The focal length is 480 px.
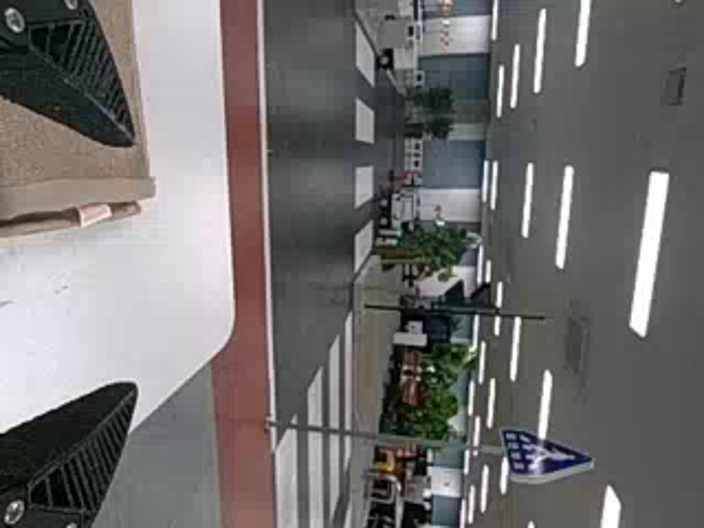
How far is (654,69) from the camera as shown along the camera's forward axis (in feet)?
12.672

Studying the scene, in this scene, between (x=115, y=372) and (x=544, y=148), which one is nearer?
(x=115, y=372)

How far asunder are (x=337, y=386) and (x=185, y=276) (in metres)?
5.494

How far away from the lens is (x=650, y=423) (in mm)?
3699

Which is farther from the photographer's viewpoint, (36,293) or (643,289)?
(643,289)

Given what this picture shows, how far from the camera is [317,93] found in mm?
4419

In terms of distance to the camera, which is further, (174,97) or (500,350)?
(500,350)

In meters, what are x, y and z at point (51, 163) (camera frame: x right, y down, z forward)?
(-0.173, -0.058, 0.263)

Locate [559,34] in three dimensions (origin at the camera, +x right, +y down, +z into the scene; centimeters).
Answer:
(291.0, -323.7, 683.7)

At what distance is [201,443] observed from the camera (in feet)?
7.664

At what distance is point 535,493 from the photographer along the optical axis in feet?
22.911

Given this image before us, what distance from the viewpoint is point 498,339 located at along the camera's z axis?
35.293ft

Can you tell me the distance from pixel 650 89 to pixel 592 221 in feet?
5.096

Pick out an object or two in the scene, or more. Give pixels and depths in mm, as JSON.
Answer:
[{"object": "towel", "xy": [16, 141], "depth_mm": 240}]

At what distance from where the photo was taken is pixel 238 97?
8.758 ft

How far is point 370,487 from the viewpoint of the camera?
8399 millimetres

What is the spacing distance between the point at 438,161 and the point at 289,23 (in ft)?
38.645

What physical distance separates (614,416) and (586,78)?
3.730 m
